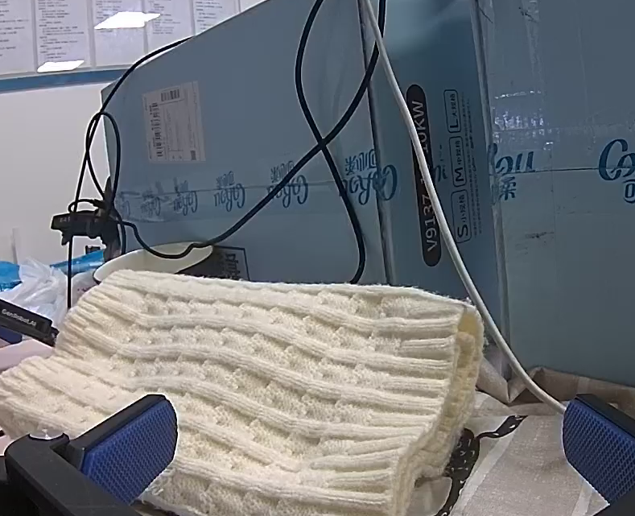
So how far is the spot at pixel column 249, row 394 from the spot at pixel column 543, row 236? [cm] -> about 16.2 cm
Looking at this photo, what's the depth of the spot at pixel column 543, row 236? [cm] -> about 28.6 cm
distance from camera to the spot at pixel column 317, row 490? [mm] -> about 214 mm
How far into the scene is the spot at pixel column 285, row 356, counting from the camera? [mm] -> about 280 mm
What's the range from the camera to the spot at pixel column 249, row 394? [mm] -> about 270 mm
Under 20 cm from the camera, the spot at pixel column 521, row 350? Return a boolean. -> false
